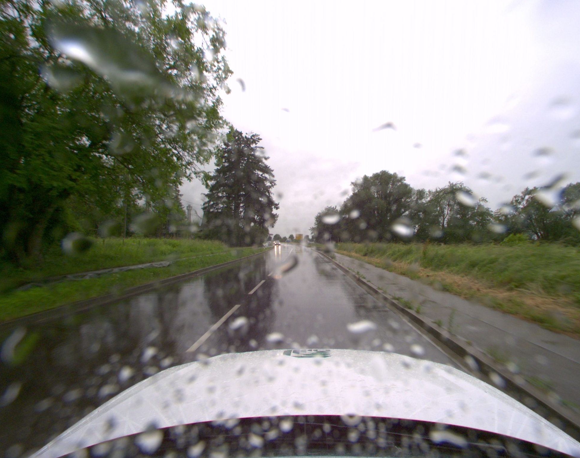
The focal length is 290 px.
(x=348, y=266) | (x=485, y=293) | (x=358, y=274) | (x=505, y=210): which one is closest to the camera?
(x=485, y=293)

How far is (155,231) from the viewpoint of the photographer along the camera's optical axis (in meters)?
58.4

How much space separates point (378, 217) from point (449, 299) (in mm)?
63111

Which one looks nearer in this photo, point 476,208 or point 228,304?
point 228,304

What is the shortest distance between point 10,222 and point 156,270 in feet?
18.4

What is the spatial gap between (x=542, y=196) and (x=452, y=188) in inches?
1000

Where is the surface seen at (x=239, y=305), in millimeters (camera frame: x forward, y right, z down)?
(6981, -1203, 1837)

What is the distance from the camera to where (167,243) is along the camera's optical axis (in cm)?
2696

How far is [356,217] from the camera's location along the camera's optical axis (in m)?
68.2

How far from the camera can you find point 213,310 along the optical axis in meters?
6.53

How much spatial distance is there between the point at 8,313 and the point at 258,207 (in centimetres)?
5283

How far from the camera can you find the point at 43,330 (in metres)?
6.60

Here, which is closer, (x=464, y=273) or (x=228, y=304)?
(x=228, y=304)

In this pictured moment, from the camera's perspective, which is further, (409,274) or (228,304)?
(409,274)

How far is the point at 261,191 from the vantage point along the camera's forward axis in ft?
192

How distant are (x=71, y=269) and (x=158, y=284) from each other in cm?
428

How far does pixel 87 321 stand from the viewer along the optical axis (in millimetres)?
7587

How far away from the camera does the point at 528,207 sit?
71.3m

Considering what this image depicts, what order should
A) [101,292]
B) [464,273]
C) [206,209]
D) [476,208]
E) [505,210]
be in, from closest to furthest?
[101,292]
[464,273]
[206,209]
[476,208]
[505,210]

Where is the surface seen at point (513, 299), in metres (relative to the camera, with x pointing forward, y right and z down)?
(5.69, 4.60, 1.42)

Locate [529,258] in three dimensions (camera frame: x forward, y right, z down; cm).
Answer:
(746, 644, 77)

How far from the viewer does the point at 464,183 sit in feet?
208

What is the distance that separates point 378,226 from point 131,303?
208ft
